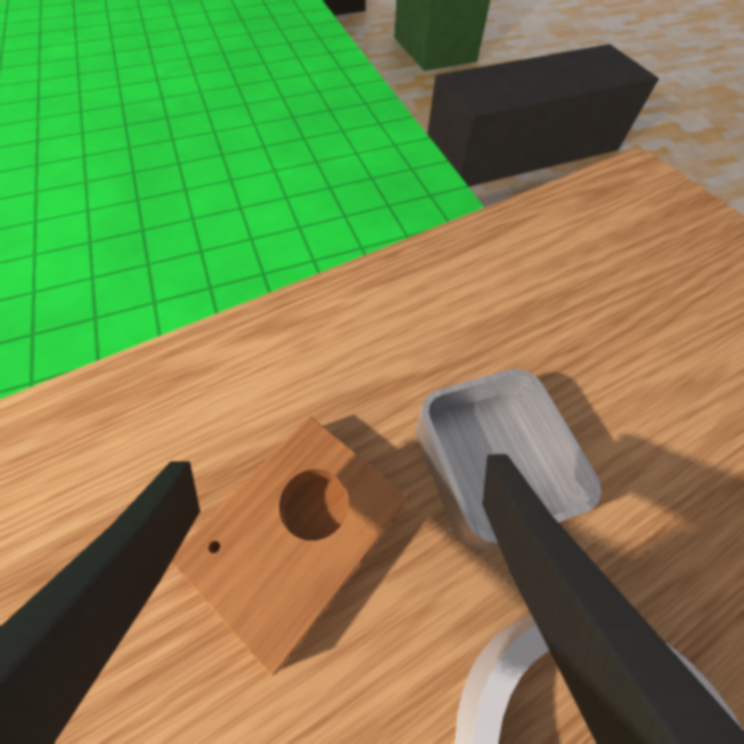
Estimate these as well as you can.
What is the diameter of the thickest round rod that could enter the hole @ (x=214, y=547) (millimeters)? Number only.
5
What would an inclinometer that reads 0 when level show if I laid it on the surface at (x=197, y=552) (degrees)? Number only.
0
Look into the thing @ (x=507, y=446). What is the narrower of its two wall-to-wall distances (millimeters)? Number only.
55
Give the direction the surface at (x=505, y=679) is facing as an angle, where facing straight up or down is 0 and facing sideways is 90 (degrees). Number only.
0
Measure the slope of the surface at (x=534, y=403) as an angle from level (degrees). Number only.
90
